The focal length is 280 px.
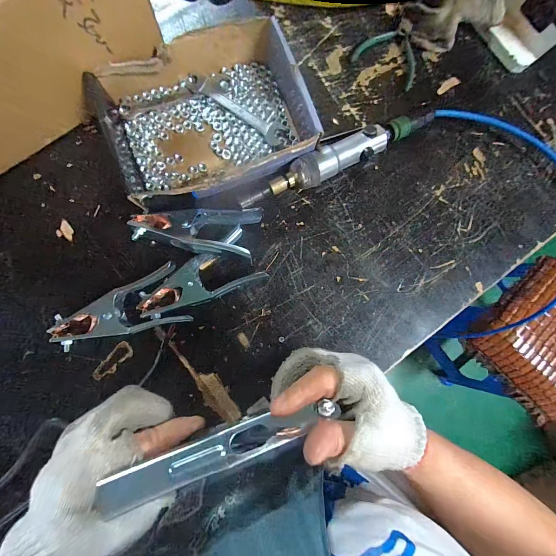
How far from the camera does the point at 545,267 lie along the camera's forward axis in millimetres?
770

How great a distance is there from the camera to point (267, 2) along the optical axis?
1.416ft

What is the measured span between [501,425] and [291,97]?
1431 millimetres

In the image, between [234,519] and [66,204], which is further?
[66,204]

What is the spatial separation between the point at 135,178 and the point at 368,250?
1.101 feet

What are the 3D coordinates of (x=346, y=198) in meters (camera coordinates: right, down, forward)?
(0.099, -0.115, 0.408)

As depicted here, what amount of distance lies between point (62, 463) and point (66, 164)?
14.71 inches

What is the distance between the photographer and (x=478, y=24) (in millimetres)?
432

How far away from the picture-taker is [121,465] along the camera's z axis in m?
0.182

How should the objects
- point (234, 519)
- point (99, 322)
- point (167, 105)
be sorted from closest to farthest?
point (234, 519) < point (99, 322) < point (167, 105)

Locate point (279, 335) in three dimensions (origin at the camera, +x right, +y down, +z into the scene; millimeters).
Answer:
(2, 78, 381)

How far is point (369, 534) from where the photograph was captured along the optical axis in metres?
0.199

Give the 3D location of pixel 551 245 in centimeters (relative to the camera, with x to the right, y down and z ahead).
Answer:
(76.2, -9.1, 78.3)

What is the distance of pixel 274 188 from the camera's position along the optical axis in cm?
37.1

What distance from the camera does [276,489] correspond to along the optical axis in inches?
9.66

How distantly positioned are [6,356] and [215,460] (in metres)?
0.355

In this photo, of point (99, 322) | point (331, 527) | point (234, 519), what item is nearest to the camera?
point (331, 527)

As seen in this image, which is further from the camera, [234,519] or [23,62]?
[23,62]

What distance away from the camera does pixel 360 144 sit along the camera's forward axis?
381 mm

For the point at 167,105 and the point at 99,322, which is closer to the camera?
the point at 99,322

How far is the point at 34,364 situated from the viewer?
1.183 ft

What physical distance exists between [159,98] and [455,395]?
146.7 centimetres

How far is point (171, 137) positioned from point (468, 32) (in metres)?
0.486
